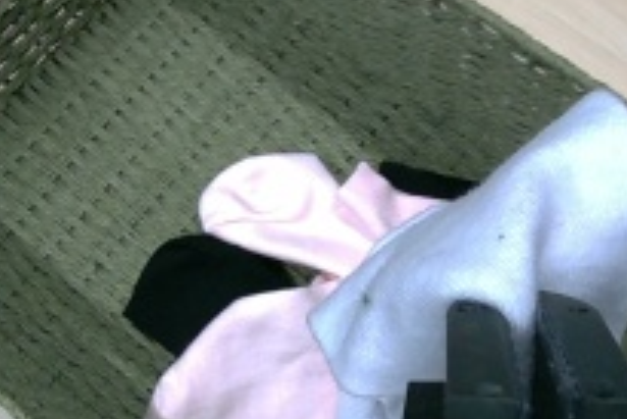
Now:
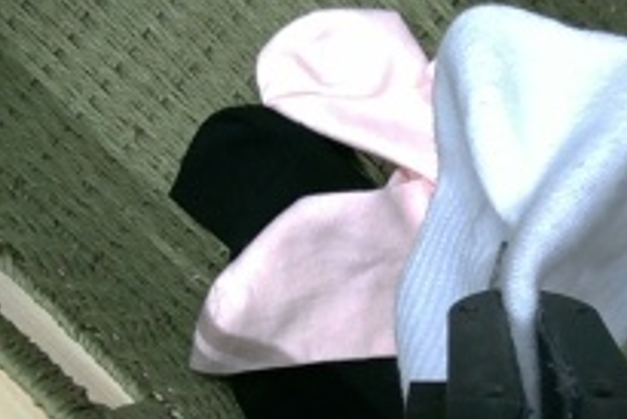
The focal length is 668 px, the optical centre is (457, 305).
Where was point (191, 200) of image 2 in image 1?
[141, 316]
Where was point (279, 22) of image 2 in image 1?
[219, 170]
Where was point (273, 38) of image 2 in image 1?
[213, 181]
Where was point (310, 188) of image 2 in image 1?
[244, 289]
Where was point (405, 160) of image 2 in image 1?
[325, 266]
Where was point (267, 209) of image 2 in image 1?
[207, 312]
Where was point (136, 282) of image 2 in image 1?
[90, 396]
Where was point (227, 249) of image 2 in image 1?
[173, 356]
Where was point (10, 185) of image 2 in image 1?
out of view
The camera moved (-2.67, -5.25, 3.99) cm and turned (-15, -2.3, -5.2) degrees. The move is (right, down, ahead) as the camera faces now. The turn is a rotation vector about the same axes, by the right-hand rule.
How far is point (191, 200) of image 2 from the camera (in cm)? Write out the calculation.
Same point in image 1: (141, 316)
Lens distortion: small
With the camera's turn undone = (141, 316) rotated by (15, 2.3, 5.2) degrees = (171, 111)
Disparity in y = 111 - 200 = -89 px
Pixels from centre = 111 - 305 = -194 px
Depth = (focal length · move down - pixels from centre · move ahead) / disparity = (668 · (-5.25) - (-194) · 3.99) / (-89) = (-3507 - (-774.06)) / (-89) = -2732.94 / (-89) = 30.7 cm
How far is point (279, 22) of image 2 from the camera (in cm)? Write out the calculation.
Same point in image 1: (219, 170)
Lens distortion: small
With the camera's turn undone = (219, 170) rotated by (15, 2.3, 5.2) degrees = (250, -46)
Disparity in y = -46 - 22 = -68 px
Pixels from centre = -46 - 305 = -351 px
Depth = (focal length · move down - pixels from centre · move ahead) / disparity = (668 · (-5.25) - (-351) · 3.99) / (-68) = (-3507 - (-1400.49)) / (-68) = -2106.51 / (-68) = 31.0 cm
